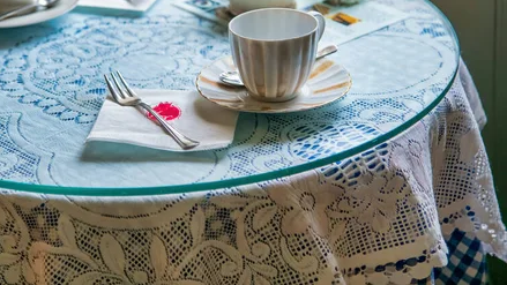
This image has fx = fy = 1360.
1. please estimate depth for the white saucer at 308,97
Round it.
Approximately 124 centimeters
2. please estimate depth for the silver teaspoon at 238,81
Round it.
Approximately 127 centimeters
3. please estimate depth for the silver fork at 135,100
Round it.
Approximately 125 centimeters
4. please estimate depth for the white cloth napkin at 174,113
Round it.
Approximately 124 centimeters
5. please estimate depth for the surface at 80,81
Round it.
Approximately 132 centimeters
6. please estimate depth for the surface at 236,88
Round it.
Approximately 126 centimeters
